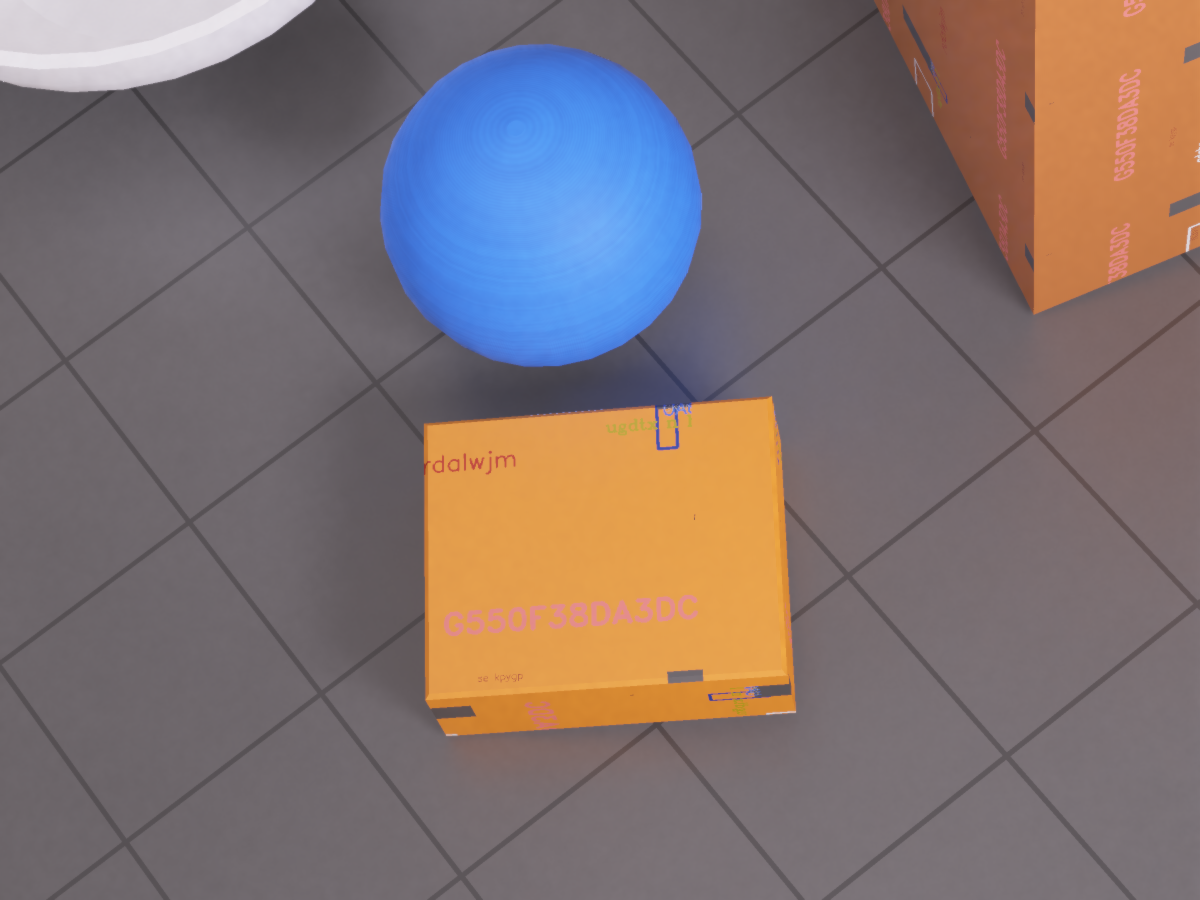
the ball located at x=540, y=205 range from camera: 0.50 meters
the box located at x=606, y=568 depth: 0.51 meters
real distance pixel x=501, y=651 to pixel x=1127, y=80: 0.14 meters
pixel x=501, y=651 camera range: 0.50 meters
